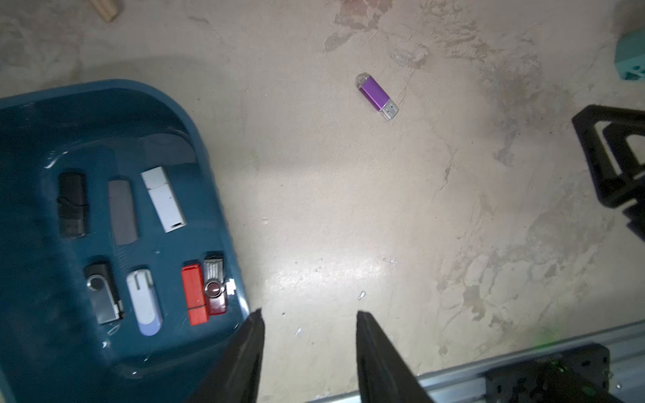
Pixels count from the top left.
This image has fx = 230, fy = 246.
Q1. displacement to the purple flash drive, fingertip origin, gripper axes
Measure in inches.
A1. Approximately 2.3 inches right, 3.0 inches up and 8.1 inches forward.

